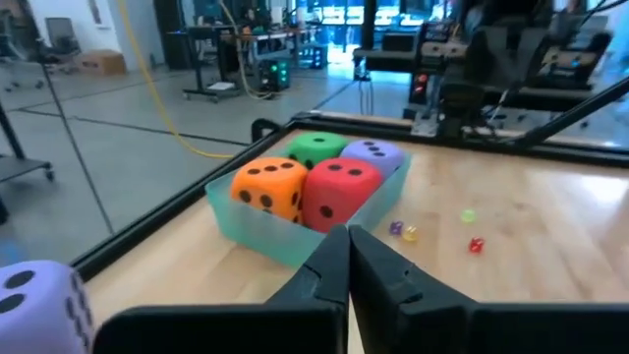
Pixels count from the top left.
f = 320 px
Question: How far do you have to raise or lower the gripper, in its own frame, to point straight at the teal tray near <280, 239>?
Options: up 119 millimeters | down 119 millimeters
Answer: down 119 millimeters

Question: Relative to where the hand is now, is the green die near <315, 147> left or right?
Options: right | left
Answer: left

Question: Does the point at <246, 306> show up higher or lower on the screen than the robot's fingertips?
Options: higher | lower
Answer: lower

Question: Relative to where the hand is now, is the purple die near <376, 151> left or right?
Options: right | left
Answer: right

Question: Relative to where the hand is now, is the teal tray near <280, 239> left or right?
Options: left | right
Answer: left

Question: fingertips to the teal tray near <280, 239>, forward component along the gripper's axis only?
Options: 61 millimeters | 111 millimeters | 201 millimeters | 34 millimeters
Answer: 201 millimeters

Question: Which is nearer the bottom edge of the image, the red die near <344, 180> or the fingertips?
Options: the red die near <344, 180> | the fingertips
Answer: the fingertips

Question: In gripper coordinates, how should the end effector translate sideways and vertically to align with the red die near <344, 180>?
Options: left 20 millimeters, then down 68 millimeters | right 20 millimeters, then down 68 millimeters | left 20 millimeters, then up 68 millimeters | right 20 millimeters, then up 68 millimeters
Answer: right 20 millimeters, then down 68 millimeters

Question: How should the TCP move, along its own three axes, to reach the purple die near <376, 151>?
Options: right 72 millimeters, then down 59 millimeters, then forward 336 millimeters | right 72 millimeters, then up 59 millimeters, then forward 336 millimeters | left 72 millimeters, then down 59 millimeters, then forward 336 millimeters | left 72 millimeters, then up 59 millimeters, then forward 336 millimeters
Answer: right 72 millimeters, then down 59 millimeters, then forward 336 millimeters

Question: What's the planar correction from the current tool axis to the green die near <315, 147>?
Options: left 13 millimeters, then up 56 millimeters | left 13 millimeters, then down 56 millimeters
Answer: left 13 millimeters, then down 56 millimeters

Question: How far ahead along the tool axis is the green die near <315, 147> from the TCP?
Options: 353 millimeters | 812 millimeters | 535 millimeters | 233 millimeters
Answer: 353 millimeters

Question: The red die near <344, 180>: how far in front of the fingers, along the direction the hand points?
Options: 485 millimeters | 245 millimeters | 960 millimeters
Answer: 245 millimeters

